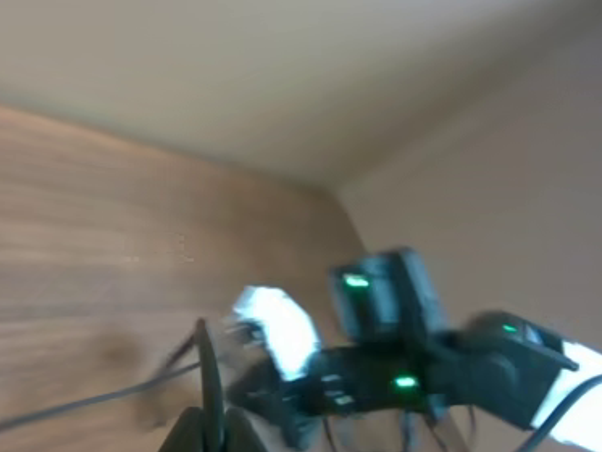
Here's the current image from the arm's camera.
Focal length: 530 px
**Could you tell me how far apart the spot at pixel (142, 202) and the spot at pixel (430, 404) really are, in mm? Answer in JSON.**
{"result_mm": 366}

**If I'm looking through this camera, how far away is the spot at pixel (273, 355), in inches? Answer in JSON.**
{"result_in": 17.3}

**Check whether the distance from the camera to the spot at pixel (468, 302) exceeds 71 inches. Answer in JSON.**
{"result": false}

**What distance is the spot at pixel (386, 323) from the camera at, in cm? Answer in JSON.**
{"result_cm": 41.5}

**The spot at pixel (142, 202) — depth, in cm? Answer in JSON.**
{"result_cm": 58.4}

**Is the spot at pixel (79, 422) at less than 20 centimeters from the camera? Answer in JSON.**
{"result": false}

